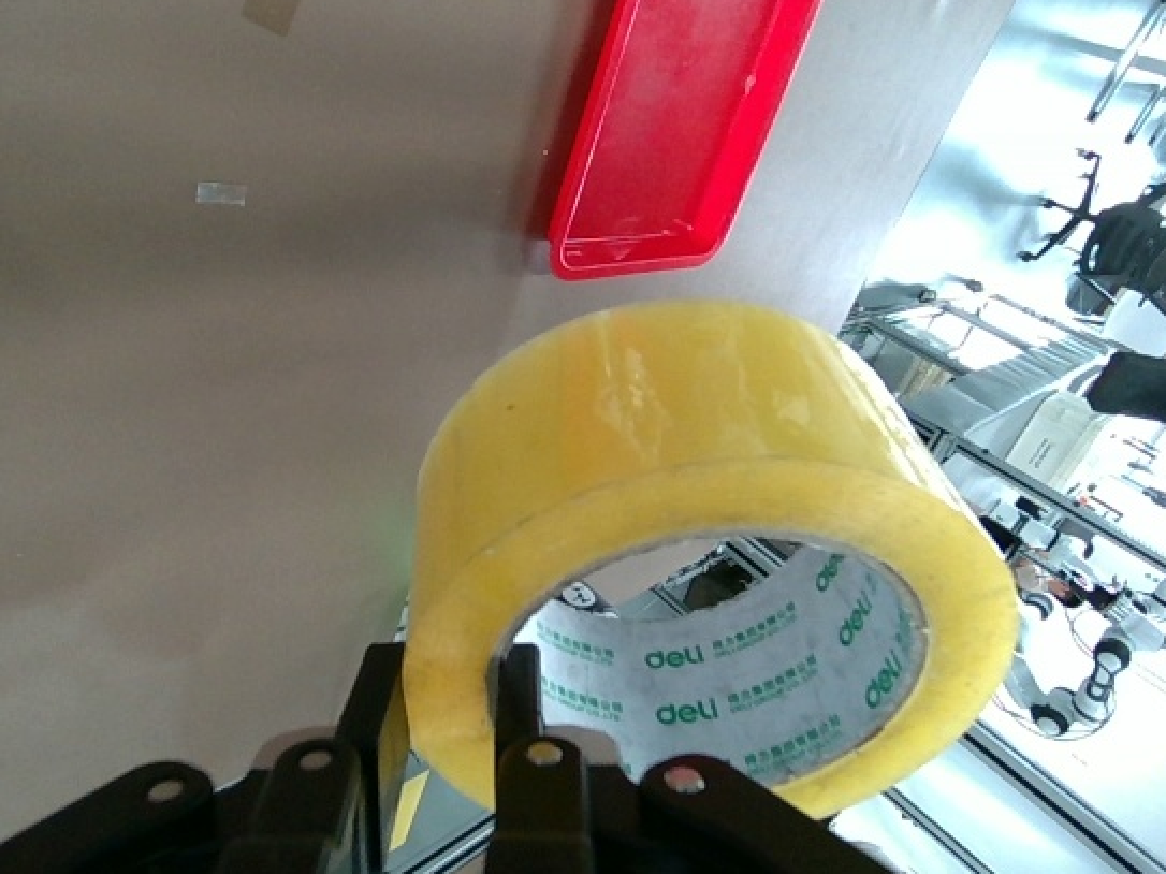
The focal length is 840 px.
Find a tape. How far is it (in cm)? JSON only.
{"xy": [649, 426], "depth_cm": 13.0}
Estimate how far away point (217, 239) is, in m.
0.52
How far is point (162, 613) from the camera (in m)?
0.66
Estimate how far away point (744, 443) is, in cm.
12.5
